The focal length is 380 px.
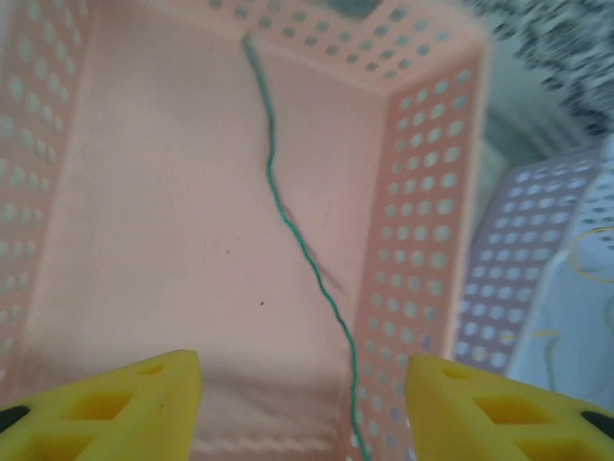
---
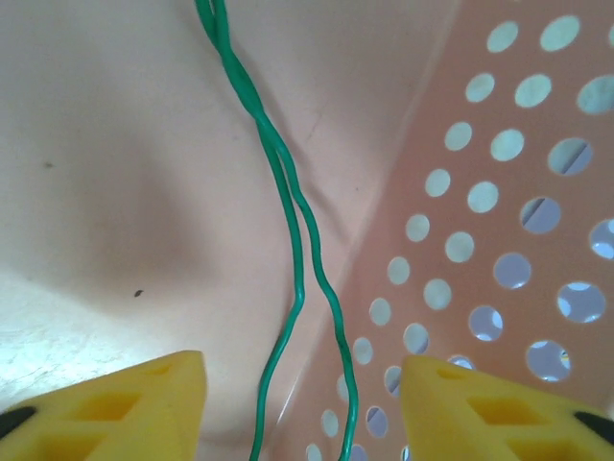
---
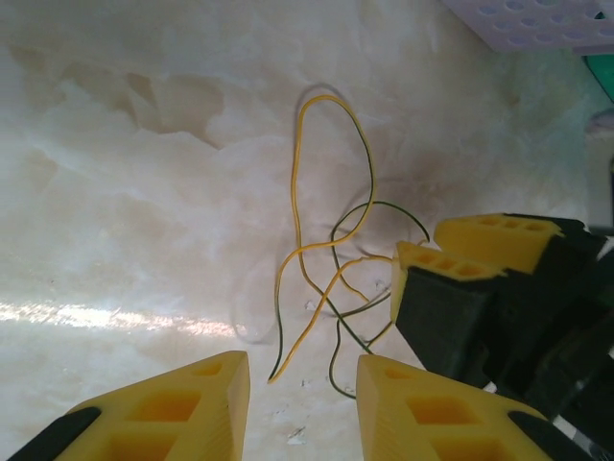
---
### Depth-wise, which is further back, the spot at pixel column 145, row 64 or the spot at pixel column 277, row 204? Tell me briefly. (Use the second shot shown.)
The spot at pixel column 277, row 204, by depth.

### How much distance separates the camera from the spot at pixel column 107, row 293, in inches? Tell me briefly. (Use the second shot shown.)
About 3.9 inches.

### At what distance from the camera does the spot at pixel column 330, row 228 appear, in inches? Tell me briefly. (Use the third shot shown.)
That's 8.4 inches.

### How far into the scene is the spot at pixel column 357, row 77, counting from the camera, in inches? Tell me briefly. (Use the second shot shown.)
Roughly 4.3 inches from the viewpoint.

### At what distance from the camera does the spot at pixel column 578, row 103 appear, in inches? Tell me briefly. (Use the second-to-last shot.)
3.5 inches from the camera.

